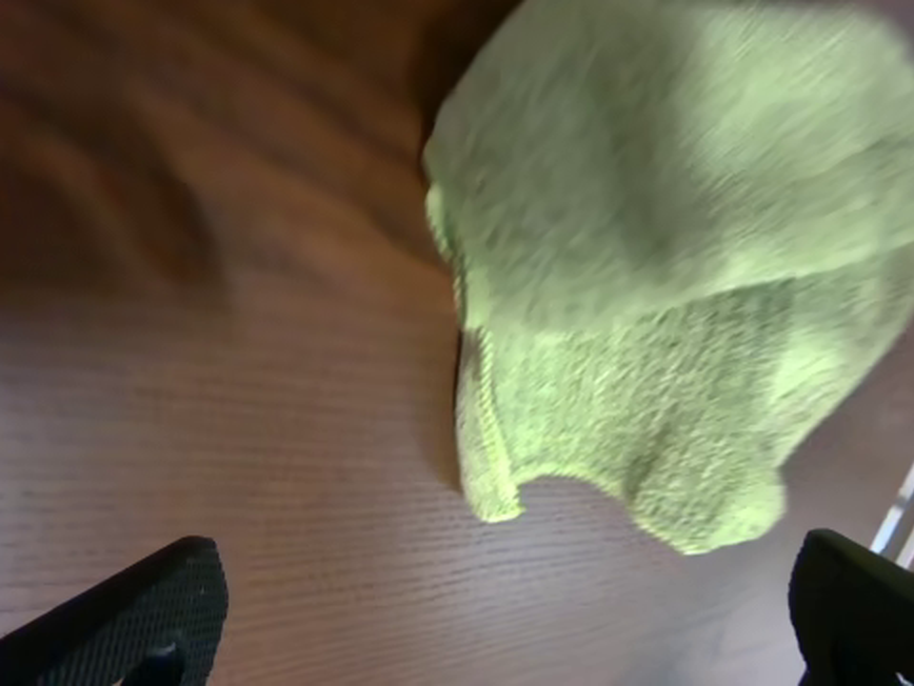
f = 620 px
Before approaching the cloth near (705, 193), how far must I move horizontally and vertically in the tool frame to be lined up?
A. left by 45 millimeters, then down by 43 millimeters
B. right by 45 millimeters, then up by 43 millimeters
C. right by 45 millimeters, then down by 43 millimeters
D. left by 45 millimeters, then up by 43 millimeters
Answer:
B.
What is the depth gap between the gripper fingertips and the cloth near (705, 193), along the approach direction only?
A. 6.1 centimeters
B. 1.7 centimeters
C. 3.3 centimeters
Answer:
A.
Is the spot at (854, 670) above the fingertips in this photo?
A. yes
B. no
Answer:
B.
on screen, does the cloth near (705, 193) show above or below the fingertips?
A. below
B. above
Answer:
B.
